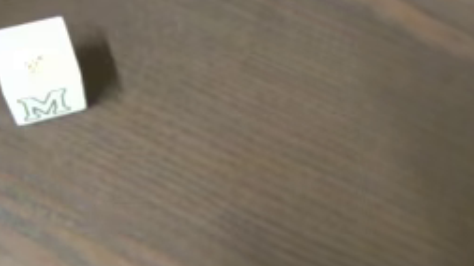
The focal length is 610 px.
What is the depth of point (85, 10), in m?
0.28
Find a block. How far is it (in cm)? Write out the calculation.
Location: (32, 49)
Opposite edges: (25, 24), (51, 116)
Span in pixels = √((51 − 25)² + (116 − 24)²) = 96 px
Actual span ≈ 3.8 cm
Depth = focal length × actual span / span in pixels = 610 × 3.8 / 96 = 24.1 cm
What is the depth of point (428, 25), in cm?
30.6
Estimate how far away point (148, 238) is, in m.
0.25
